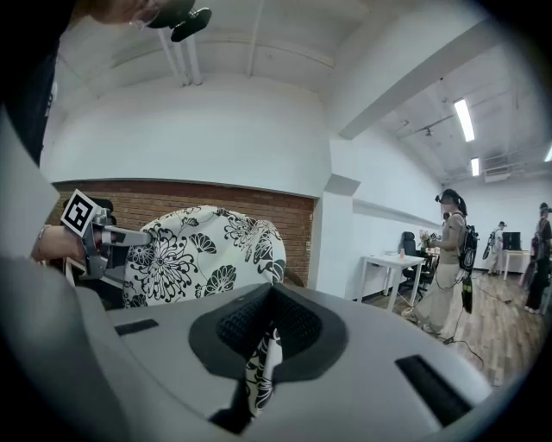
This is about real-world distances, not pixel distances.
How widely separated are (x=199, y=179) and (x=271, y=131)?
3.343 feet

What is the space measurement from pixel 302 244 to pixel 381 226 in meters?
1.47

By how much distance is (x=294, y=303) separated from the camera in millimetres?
77

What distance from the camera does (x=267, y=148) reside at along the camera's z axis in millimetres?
1404

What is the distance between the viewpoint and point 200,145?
1.27m

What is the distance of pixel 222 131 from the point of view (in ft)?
4.36

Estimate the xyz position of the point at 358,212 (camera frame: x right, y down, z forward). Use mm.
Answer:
(1217, -100, 1713)

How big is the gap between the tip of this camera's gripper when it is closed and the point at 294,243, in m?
1.45

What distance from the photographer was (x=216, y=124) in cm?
132.3

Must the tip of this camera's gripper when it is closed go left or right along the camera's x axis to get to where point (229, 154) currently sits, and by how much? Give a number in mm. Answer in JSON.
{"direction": "left", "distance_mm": 487}

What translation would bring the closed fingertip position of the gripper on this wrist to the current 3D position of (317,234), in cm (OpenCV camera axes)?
(48.8, 11.1, 130.4)

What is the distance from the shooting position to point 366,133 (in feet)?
5.68

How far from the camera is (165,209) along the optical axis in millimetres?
1275

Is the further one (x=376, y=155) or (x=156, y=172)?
(x=376, y=155)

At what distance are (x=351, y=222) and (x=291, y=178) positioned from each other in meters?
0.89

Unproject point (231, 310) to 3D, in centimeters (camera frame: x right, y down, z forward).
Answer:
(-2.4, 5.1, 6.4)

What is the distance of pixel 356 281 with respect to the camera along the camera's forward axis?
1615mm

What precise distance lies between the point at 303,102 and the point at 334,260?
226.8cm

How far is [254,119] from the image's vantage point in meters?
1.41

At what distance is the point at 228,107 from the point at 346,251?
2.36 meters

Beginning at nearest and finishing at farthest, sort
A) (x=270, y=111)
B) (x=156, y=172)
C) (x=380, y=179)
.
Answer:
(x=156, y=172)
(x=270, y=111)
(x=380, y=179)

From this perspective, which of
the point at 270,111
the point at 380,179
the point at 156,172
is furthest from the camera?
the point at 380,179

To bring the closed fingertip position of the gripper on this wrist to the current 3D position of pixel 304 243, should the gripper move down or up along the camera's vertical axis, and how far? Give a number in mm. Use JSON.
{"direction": "down", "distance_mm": 228}

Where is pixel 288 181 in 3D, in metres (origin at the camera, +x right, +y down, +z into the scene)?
(0.154, -0.420, 1.413)

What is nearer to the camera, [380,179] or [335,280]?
[335,280]

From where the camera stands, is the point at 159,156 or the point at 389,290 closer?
the point at 159,156

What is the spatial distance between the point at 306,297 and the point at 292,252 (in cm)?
147.0
